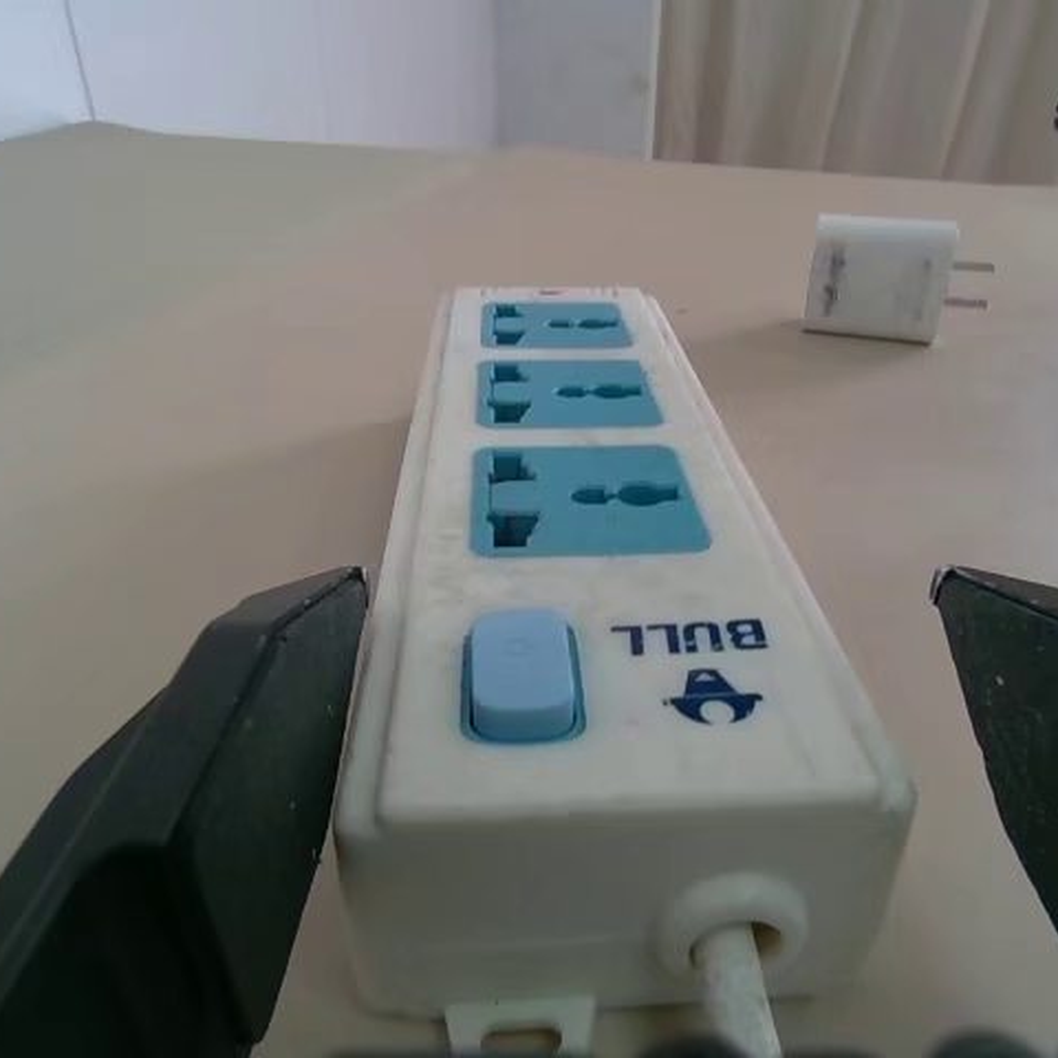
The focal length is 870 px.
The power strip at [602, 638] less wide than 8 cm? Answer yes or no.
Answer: Yes.
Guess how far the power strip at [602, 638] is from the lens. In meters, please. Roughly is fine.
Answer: 0.10 m.
